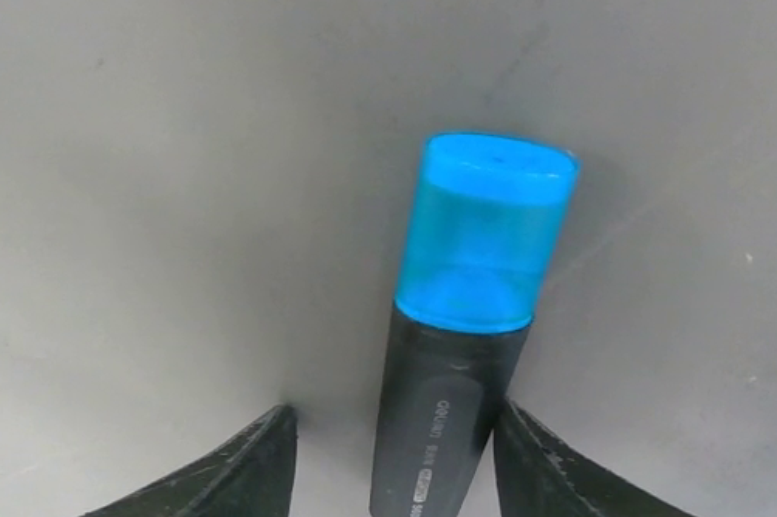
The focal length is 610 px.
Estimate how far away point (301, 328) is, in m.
0.134
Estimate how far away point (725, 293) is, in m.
0.128
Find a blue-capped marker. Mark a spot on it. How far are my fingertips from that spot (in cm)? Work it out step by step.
Where the fingertips would meet: pixel (391, 420), depth ≈ 14.9 cm
Blue-capped marker: pixel (491, 200), depth ≈ 9.8 cm
Ahead = object depth − fingertip depth = 9.8 − 14.9 = -5.1 cm
Right of the fingertips ≈ 1.7 cm
Down from the fingertips ≈ -4.2 cm
Total distance = √(ahead² + right² + down²) = √((-5.1)² + 1.7² + (-4.2)²) = 6.8 cm
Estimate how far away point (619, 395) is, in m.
0.147
